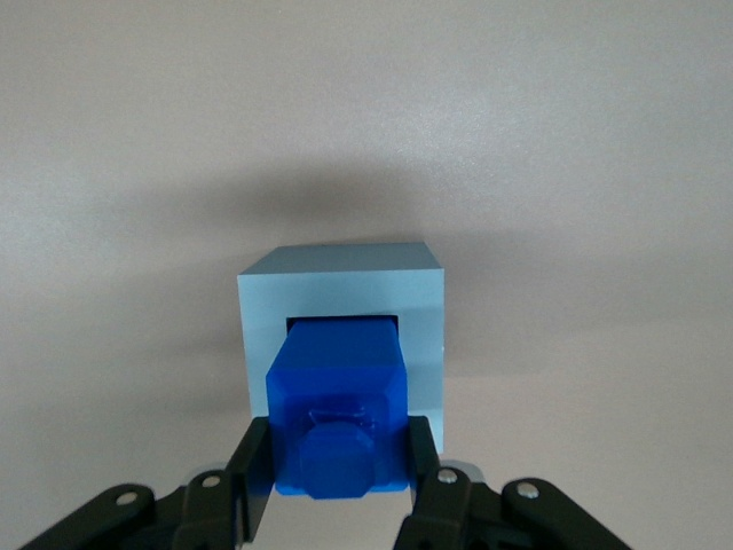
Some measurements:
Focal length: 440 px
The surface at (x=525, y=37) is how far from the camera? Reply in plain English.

The estimated depth of the surface at (x=525, y=37) from the camera is 24.3cm.

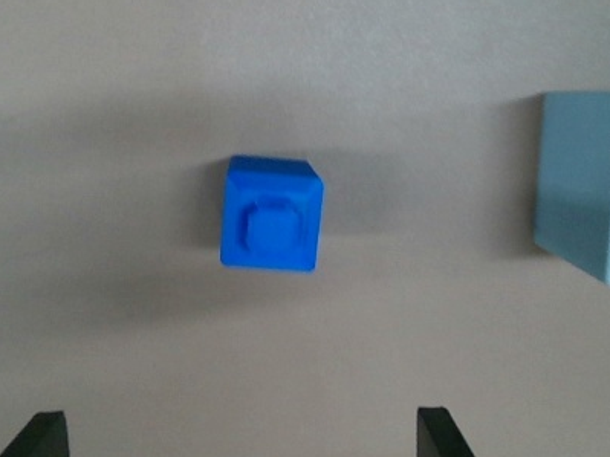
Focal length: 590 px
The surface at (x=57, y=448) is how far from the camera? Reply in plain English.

The estimated depth of the surface at (x=57, y=448) from the camera is 13.4cm.

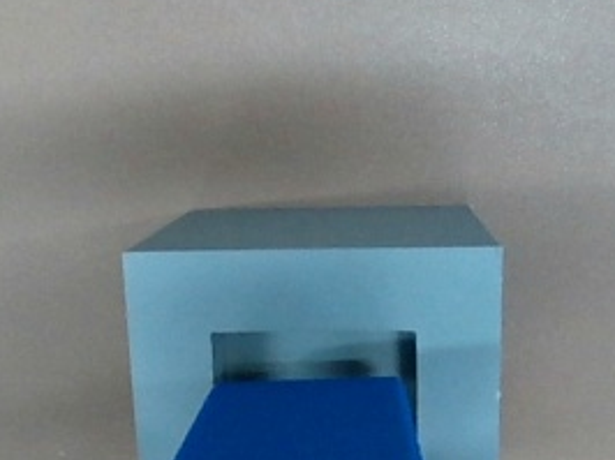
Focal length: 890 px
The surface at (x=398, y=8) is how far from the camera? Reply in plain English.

The estimated depth of the surface at (x=398, y=8) from the camera is 27.9cm.

